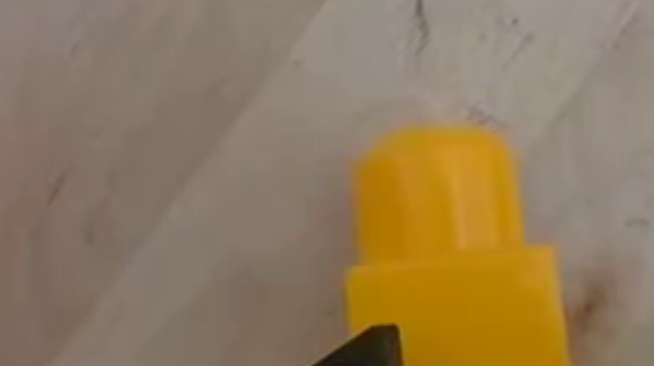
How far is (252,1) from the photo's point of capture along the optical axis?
0.475ft

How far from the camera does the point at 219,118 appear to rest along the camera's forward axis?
0.144m

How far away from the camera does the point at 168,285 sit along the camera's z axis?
0.466 feet

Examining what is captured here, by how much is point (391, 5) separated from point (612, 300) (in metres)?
0.068

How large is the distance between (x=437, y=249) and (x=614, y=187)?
43mm

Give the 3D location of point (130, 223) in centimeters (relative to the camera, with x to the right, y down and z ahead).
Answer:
(-3.3, 0.7, 14.3)

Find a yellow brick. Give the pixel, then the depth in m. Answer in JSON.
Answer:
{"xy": [456, 350], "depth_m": 0.111}

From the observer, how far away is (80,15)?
147mm

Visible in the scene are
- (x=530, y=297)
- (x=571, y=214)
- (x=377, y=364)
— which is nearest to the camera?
(x=377, y=364)

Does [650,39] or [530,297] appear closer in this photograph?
[530,297]

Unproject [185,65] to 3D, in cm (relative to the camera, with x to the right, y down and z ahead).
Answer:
(-2.4, -2.1, 14.5)

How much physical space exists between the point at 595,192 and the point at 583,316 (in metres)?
0.023

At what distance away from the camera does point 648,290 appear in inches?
5.30

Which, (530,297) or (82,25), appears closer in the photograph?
(530,297)

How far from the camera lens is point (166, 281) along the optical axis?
14.2 centimetres

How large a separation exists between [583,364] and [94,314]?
0.087 metres

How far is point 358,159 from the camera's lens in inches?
5.55

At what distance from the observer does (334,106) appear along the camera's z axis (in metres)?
0.142
